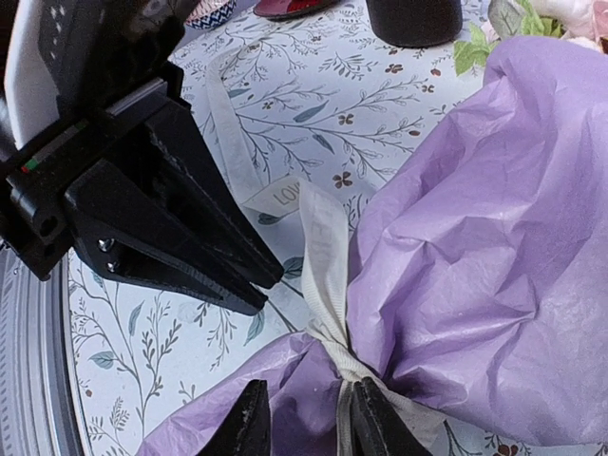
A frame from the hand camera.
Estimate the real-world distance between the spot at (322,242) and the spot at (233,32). 46.2 centimetres.
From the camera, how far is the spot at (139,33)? 5.8 centimetres.
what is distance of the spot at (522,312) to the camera 7.3 centimetres.
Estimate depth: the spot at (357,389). 8.4 centimetres.
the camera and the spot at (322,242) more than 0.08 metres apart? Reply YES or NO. YES.
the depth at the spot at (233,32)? 44.3 centimetres.
